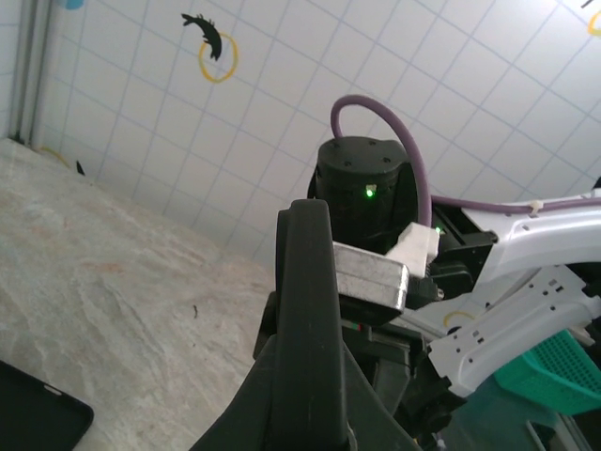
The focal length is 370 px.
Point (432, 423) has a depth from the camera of 449mm.
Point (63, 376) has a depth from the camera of 390mm.
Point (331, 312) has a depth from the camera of 75mm.
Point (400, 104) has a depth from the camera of 636mm.
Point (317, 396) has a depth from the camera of 61mm.
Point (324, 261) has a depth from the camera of 87mm.
